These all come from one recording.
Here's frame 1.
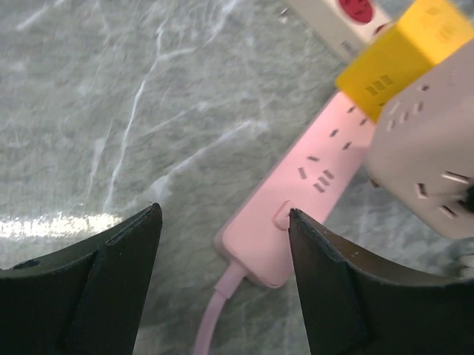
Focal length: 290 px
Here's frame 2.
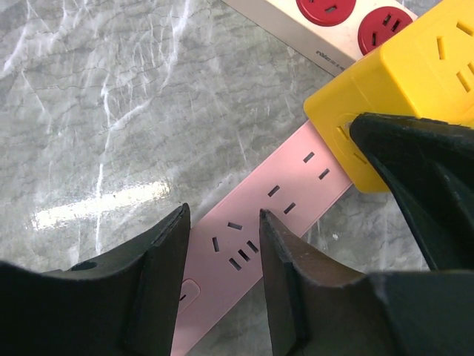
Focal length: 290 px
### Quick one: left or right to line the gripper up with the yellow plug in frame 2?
right

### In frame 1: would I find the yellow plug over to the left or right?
right

